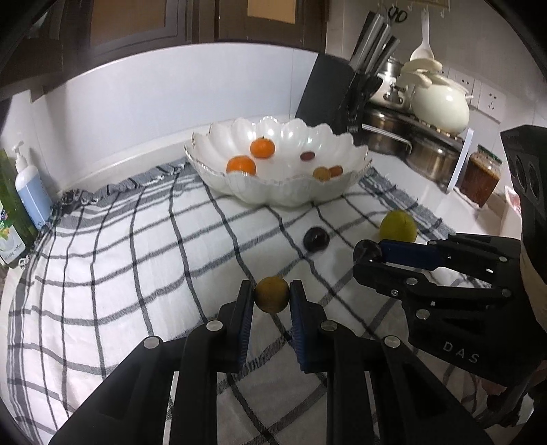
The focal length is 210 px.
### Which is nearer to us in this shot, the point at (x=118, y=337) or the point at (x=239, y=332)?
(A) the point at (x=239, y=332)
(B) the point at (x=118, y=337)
A

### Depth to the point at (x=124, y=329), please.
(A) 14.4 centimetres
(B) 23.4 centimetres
A

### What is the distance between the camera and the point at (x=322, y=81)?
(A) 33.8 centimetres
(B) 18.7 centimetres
A

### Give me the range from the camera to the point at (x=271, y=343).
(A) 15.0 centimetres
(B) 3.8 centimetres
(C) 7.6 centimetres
A

